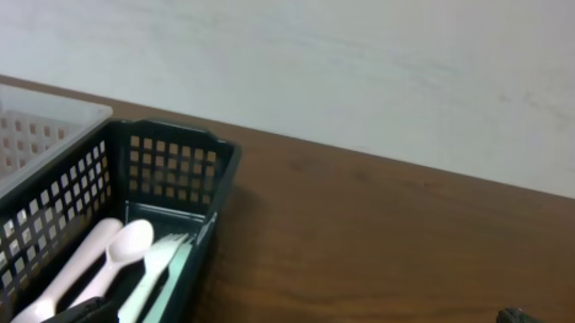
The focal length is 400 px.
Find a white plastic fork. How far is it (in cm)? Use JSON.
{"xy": [160, 256], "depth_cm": 31.3}
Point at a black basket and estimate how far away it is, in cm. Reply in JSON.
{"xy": [146, 170], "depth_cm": 37.3}
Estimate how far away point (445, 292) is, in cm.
37.7
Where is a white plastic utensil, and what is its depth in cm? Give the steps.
Pixel: (129, 246)
Edges: (70, 305), (150, 225)
Span in pixels = √((150 − 70)² + (305 − 225)²) = 113 px
Physical span ≈ 8.4 cm
Distance = focal length × physical span ÷ span in pixels = 400 × 8.4 ÷ 113 = 29.7 cm
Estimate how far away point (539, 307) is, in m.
0.387
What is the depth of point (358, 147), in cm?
62.0
